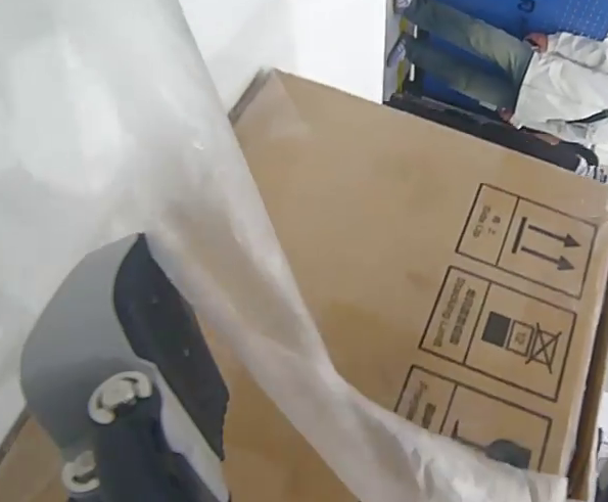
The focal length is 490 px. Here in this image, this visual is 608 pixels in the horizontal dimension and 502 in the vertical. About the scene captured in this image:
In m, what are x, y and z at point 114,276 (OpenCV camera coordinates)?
(-0.036, 0.005, 0.103)

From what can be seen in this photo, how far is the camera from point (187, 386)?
0.326ft

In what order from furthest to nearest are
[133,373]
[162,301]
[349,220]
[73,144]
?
[349,220] > [73,144] > [162,301] > [133,373]

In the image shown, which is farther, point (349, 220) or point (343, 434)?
point (349, 220)

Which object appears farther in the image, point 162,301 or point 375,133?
point 375,133

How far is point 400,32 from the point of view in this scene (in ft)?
8.27

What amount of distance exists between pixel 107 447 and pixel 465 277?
0.402ft

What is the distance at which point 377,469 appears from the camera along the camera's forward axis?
0.13 metres

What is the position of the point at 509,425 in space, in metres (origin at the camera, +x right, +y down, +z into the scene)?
(0.063, 0.055, 0.142)

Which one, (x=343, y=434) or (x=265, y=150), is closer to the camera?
(x=343, y=434)

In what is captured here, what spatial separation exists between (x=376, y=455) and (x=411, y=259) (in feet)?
0.23

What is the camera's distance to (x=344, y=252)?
0.570 feet

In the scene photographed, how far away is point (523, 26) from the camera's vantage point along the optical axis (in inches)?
91.50

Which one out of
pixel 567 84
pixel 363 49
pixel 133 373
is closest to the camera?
pixel 133 373

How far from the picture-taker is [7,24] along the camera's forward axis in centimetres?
11.4

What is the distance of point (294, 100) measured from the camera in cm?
20.8

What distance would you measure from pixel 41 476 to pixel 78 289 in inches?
3.22

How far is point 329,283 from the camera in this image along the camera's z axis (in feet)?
0.56

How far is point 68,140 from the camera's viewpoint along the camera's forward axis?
14.2cm

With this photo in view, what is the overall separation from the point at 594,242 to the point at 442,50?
2654mm

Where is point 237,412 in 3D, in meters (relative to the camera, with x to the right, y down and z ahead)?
(-0.020, 0.049, 0.153)

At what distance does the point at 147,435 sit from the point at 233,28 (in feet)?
0.51
